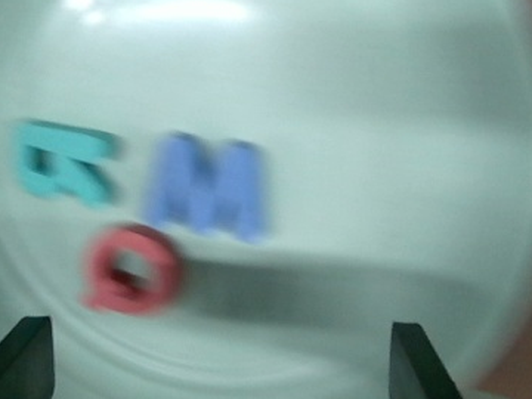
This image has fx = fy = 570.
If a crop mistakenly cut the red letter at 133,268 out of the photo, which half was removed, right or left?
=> left
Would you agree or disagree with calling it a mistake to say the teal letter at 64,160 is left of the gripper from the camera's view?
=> disagree
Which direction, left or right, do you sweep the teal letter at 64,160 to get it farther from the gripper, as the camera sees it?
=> left
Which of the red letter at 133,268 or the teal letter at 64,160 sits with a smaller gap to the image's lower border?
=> the red letter
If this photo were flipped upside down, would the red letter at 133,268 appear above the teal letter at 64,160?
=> yes
